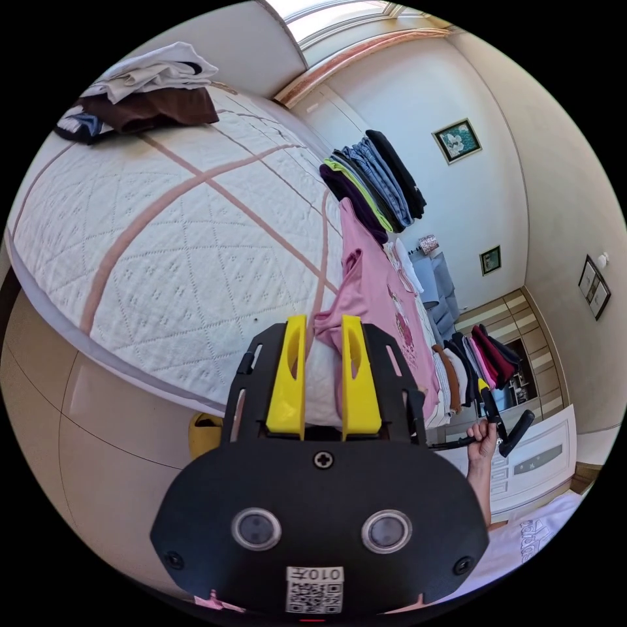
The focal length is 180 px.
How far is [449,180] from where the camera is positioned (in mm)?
1415

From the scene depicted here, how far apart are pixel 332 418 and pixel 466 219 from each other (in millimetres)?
2909

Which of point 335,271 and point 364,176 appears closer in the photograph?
point 335,271

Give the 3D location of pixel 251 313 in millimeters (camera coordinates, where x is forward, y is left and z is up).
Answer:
(151, 54, 6)

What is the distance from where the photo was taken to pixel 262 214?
0.192m

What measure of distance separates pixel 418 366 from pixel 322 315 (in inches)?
16.55

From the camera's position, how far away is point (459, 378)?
0.706 meters

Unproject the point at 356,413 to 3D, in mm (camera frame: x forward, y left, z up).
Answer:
(66, -16, -36)

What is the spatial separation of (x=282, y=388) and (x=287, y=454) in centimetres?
3.1

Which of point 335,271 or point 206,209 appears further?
point 335,271

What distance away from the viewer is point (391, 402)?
0.068 m

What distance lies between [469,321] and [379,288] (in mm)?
3969

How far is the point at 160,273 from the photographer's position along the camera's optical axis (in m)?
0.103

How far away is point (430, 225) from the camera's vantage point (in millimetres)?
1935

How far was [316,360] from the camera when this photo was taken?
19.5 centimetres

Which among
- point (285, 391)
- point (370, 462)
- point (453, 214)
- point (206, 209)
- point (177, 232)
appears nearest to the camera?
point (370, 462)

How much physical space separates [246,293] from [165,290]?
0.067 metres

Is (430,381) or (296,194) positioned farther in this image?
(430,381)

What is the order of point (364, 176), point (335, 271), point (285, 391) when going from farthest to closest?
point (364, 176) > point (335, 271) > point (285, 391)

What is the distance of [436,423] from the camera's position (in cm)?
65.8

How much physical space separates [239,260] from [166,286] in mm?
67

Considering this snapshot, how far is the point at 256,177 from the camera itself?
217 mm

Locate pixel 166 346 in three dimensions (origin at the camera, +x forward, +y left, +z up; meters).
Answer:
(0.113, 0.114, -0.020)
